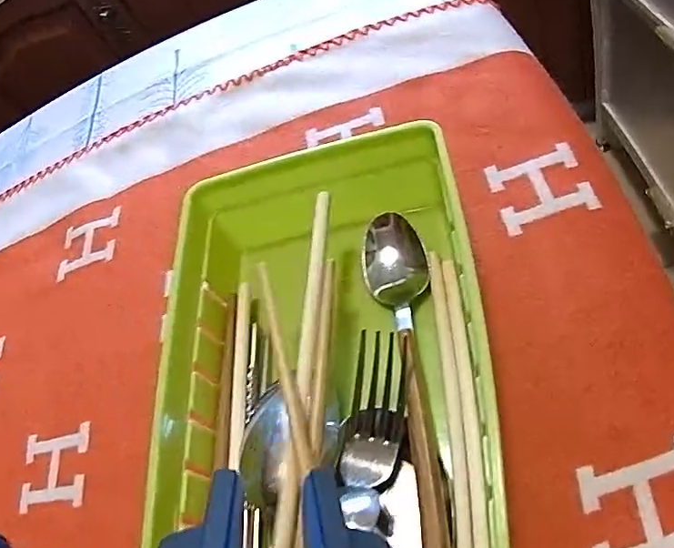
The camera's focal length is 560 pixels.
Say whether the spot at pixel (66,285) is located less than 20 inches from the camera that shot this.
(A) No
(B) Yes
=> B
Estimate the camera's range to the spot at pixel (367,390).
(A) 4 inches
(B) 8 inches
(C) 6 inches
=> B
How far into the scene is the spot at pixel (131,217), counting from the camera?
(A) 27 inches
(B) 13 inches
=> B
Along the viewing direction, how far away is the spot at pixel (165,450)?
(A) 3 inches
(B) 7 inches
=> B
